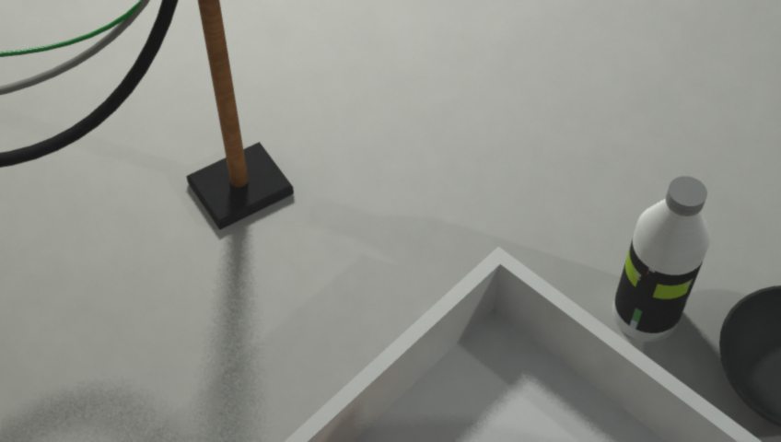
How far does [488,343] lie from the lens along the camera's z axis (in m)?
1.009

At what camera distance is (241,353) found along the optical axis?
100.6 cm

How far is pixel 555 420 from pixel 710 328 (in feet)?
0.575

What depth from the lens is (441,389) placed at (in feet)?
3.219

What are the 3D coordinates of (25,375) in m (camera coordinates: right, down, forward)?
(-0.321, 0.135, 0.992)

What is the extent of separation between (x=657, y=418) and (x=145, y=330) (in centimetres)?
45.5

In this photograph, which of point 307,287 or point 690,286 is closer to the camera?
point 690,286

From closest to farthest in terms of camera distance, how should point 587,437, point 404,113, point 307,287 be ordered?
point 587,437, point 307,287, point 404,113

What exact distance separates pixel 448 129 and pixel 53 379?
18.05 inches

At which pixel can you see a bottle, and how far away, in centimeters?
[663, 262], 91.6 centimeters

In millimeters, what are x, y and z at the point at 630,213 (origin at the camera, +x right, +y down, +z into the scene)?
(233, -8, 1099)

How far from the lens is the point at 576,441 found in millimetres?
953

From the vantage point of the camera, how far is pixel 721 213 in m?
1.099

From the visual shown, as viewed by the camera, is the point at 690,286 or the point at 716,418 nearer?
the point at 716,418

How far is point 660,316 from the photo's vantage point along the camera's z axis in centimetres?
97.8

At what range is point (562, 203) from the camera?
1.105m

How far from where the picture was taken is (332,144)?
115.0 centimetres

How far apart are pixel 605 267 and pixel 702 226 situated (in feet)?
0.547
